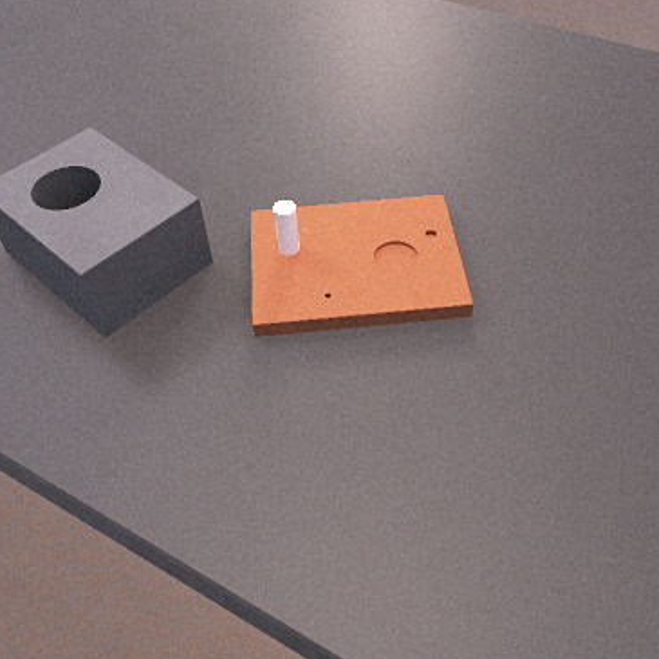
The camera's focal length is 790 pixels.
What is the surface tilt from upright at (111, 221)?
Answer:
90°
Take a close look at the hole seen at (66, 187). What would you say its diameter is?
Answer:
46 millimeters
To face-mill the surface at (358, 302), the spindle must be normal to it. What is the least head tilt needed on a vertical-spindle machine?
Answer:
0°
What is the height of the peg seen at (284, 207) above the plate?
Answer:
38 millimeters
